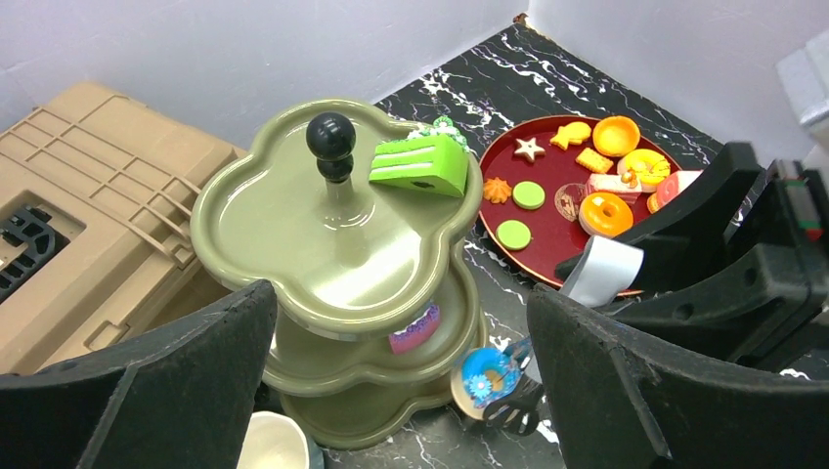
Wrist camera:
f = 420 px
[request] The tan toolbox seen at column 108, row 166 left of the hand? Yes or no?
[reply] Yes
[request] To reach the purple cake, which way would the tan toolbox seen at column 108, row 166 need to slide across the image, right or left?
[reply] right
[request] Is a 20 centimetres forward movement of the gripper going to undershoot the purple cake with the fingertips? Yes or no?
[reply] No
